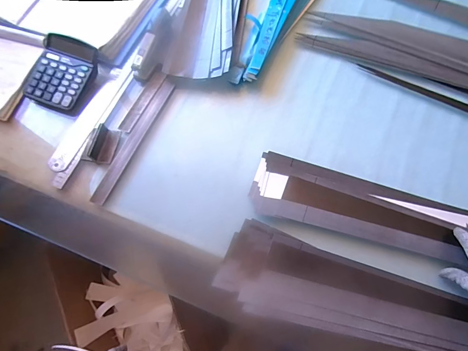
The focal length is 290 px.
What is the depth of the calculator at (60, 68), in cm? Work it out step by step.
Edges: (79, 39), (47, 108)
Actual size ≈ 15.8 cm
Size in the image = sqrt((79 - 47)^2 + (108 - 39)^2) = 76 px
Distance from the camera = focal length * actual size / size in the image = 290 * 15.8 / 76 = 60.3 cm
